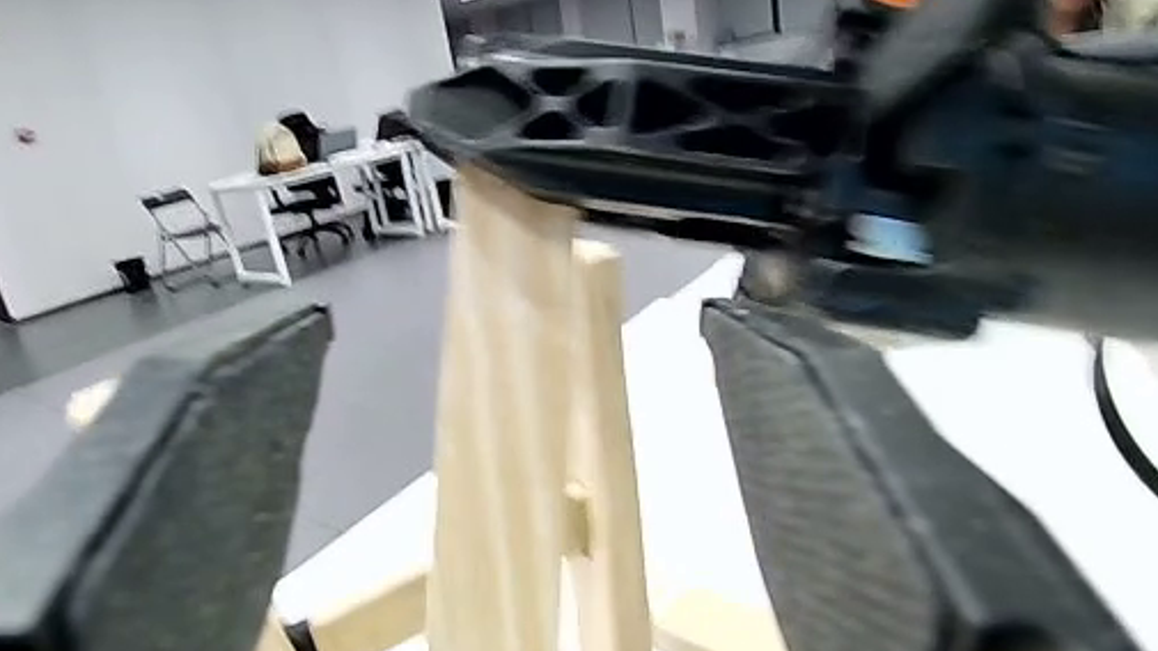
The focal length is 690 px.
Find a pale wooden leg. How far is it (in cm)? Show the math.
Location: (517, 482)
Edge pixels: (435, 457), (566, 463)
Apparent span = √((566 − 435)² + (463 − 457)²) = 131 px
Actual span ≈ 2.6 cm
Distance from the camera = focal length × actual span / apparent span = 690 × 2.6 / 131 = 13.7 cm
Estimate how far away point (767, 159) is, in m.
0.13
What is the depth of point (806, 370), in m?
0.07
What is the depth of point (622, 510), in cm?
23.4
